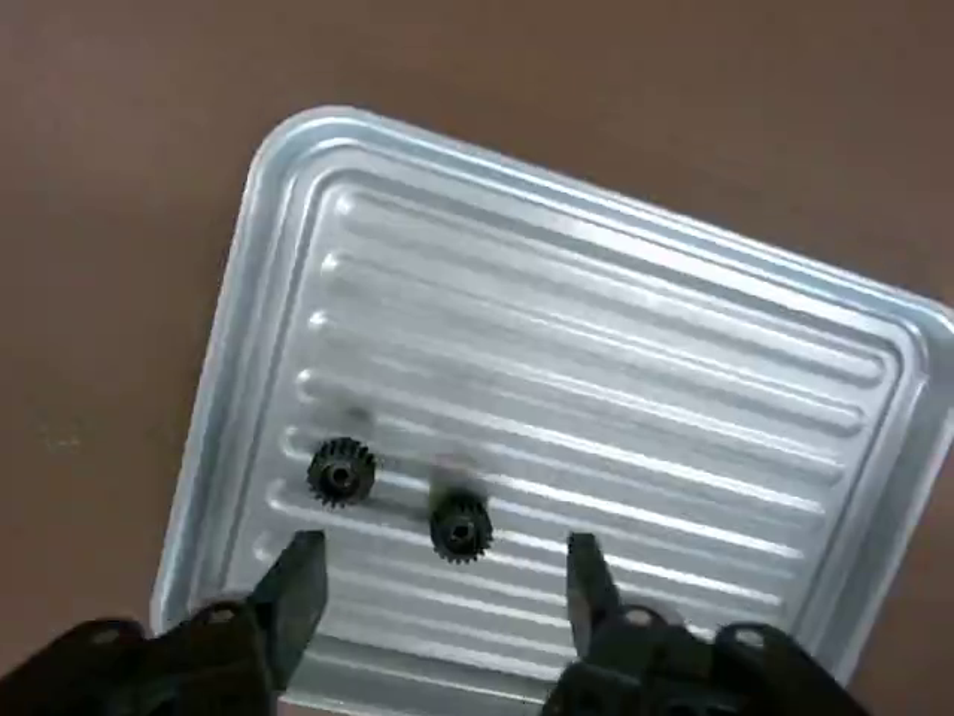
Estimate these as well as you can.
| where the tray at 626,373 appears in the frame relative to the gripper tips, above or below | above |
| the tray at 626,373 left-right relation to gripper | right |
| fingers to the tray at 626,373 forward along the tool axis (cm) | 5.3 |
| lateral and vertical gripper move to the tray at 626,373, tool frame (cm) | 5.9 right; 4.2 up |
